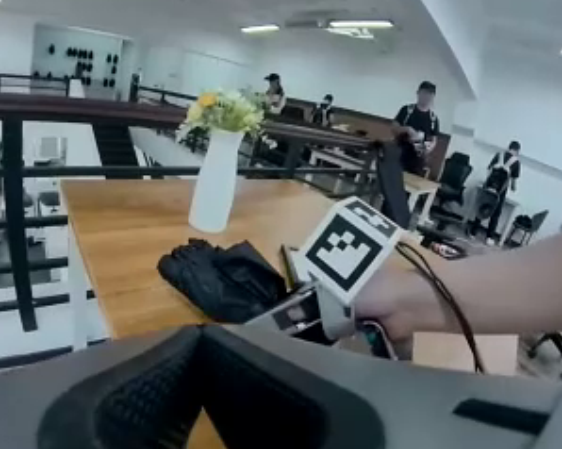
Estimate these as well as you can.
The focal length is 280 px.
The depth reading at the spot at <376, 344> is 0.28 m.
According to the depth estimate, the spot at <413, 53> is 4.96 m from the camera.
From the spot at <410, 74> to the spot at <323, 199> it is 5.29 m.
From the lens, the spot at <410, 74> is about 5.13 m away.
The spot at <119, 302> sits 0.37 m from the camera.
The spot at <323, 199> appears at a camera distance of 1.25 m.
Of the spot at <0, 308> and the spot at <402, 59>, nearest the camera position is the spot at <0, 308>.
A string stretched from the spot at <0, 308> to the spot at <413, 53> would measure 6.62 m.
